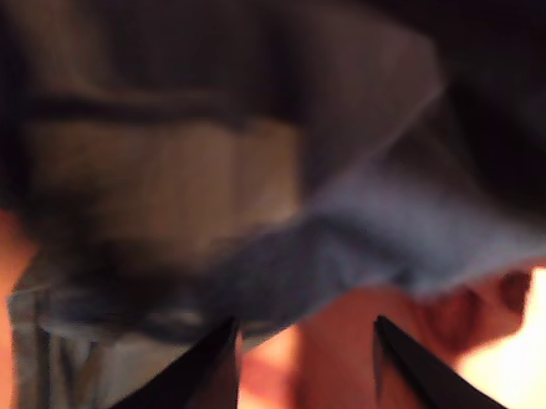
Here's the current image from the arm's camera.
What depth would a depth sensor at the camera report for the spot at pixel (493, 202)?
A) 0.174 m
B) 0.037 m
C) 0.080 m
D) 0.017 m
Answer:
A
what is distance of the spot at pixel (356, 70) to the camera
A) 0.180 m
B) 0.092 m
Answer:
A
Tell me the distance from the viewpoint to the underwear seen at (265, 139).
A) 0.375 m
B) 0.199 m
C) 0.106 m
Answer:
B
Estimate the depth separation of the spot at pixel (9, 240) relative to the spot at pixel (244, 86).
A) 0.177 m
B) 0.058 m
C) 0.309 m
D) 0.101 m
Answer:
B
